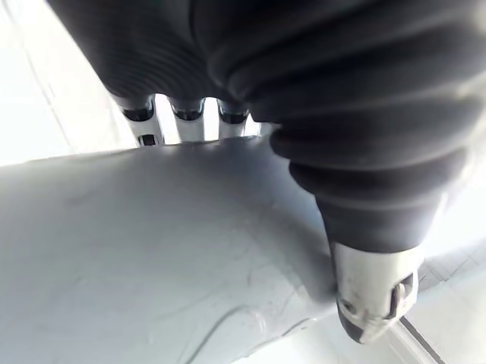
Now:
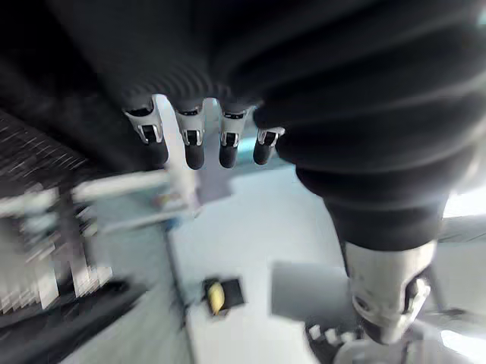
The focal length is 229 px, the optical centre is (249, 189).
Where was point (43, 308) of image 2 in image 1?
out of view
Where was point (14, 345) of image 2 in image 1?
out of view
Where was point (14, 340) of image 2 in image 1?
out of view
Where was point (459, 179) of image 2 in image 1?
on the gripper
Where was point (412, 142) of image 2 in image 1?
on the gripper
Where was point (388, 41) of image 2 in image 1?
on the gripper
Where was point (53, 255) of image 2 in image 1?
out of view
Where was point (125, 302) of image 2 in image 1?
out of view
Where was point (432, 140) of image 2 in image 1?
on the gripper
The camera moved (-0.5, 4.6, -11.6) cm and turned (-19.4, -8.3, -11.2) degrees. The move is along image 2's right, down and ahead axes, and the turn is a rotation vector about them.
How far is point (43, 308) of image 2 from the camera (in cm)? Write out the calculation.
Match in image 1: out of view, so can't triangulate
Estimated depth ≈ 36.5 cm
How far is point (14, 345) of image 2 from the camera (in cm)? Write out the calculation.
Match in image 1: out of view, so can't triangulate
Estimated depth ≈ 24.2 cm
